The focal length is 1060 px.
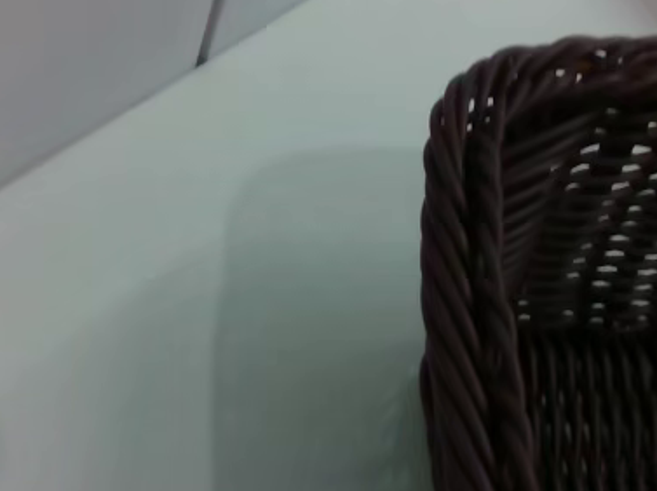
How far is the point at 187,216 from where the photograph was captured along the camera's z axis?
0.31m

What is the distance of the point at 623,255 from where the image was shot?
0.30m

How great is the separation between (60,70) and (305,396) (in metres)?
0.11

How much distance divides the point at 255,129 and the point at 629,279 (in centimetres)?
12.1

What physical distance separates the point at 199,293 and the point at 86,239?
36 mm

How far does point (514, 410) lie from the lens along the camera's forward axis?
19.6 centimetres

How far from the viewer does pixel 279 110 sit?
342mm

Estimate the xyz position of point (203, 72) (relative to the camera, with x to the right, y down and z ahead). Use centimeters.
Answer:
(-4.0, -5.5, 34.1)

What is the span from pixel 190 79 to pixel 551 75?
0.13 metres

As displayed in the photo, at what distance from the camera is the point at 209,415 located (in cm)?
28.1

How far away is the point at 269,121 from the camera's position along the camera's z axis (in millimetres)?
338

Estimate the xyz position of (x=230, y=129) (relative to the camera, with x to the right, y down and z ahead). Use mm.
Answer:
(-30, -36, 332)

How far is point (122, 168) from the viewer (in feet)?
1.03

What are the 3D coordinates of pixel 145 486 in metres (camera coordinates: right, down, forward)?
(-0.047, 0.062, 0.266)

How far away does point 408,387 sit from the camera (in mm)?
303

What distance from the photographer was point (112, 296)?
0.955 feet

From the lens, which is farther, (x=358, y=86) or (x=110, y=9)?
(x=358, y=86)

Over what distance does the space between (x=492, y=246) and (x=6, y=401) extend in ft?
0.43
